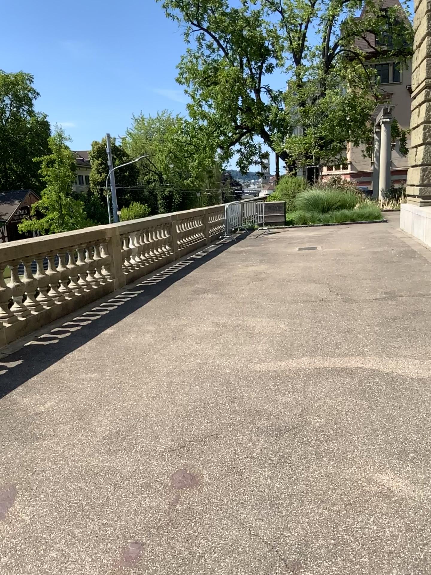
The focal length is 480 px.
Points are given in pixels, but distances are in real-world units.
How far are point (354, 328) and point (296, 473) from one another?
241cm

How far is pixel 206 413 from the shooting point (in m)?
3.31

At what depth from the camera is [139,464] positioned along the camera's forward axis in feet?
8.95

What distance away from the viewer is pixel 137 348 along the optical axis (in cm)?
492

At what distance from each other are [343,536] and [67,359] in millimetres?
3452

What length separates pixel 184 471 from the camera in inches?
103

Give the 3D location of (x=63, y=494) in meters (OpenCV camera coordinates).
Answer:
(-0.80, 1.12, 2.52)

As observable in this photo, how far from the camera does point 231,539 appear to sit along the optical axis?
2.06 meters

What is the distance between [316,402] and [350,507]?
1121 millimetres

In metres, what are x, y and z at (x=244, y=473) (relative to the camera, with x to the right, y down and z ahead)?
(0.16, 1.03, 2.56)

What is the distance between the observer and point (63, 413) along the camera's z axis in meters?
3.50

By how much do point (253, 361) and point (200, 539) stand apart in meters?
2.18

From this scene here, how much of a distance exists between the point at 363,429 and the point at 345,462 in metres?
0.39

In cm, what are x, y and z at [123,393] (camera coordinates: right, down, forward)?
(-73, 89, 380)

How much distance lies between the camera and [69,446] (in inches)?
118

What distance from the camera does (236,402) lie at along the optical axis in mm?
3443

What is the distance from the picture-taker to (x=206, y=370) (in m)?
4.12
